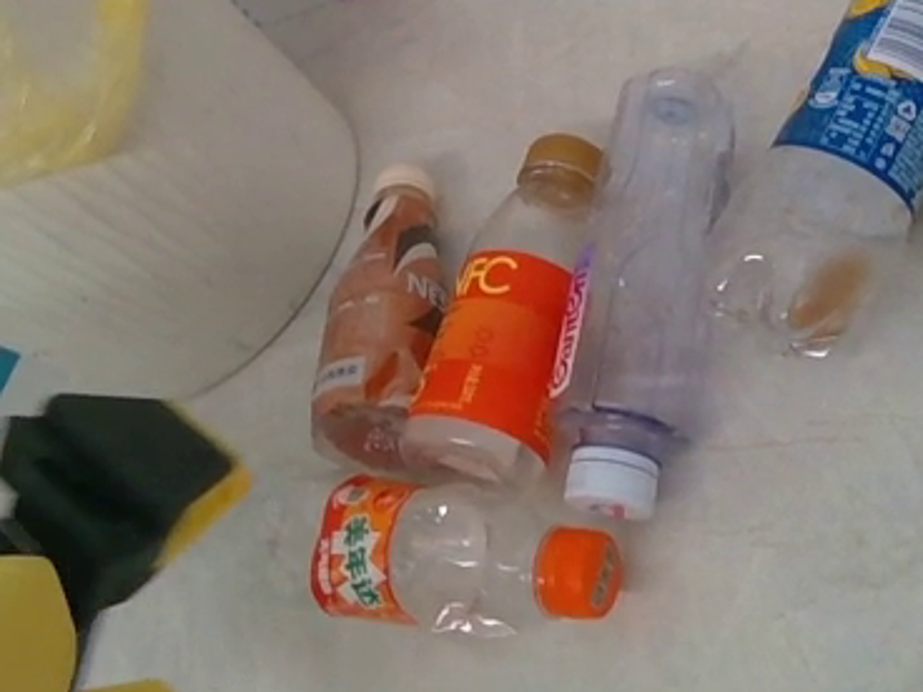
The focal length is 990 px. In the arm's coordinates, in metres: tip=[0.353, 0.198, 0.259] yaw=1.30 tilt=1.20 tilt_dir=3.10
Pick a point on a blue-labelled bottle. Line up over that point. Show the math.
Blue-labelled bottle: at (891, 91)
Spot straight below the gripper: below the image
Offset right in the image ≈ 0.030 m
Offset up in the image ≈ 0.220 m
Image right, in the arm's axes = (cos(yaw), sin(yaw)) = (cos(1.30), sin(1.30)) = (0.267, 0.964)
Image up, in the arm's axes = (-sin(yaw), cos(yaw)) = (-0.964, 0.267)
Move = offset right × image right + offset up × image up = 0.030 × (0.267, 0.964) + 0.220 × (-0.964, 0.267) = (-0.204, 0.088) m
Goal = tip + move = (0.353, 0.198) + (-0.204, 0.088) = (0.149, 0.286) m
Length of the move = √((-0.204)² + 0.088²) = 0.222 m
Already lined up (within 0.02 m)? 0.222 ≥ 0.02, so no
